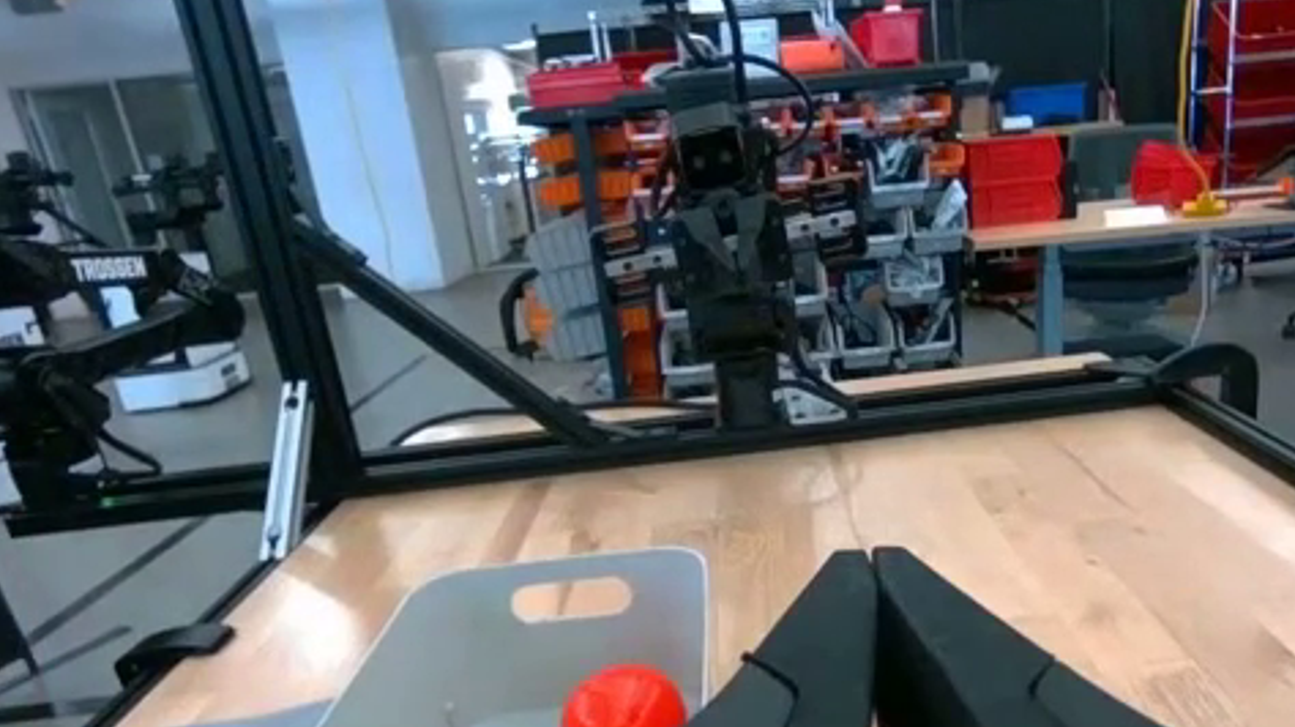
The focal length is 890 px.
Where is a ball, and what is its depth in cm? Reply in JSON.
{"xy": [627, 703], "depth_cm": 37.5}
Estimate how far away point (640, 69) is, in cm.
261.8
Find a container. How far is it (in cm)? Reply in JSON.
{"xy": [468, 676], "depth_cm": 41.8}
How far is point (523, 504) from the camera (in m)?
0.71
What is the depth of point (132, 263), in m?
0.69
